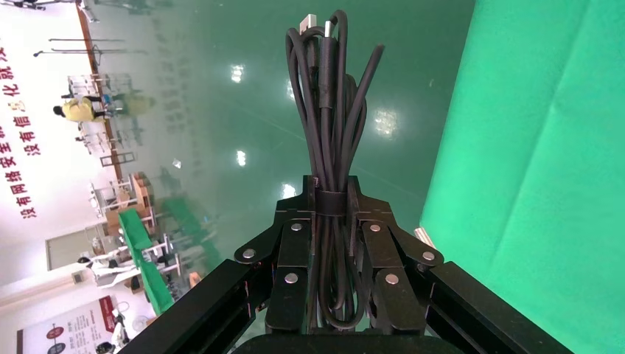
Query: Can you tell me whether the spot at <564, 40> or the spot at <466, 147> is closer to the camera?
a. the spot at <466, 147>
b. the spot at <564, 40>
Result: b.
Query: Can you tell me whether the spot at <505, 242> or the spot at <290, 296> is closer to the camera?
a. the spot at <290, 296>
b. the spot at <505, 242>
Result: a.
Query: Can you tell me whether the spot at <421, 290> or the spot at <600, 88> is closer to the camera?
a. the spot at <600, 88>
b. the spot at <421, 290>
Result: b.
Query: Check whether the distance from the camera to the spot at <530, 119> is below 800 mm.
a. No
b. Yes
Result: b.
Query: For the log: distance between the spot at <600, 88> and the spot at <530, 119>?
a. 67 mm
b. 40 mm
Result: a.
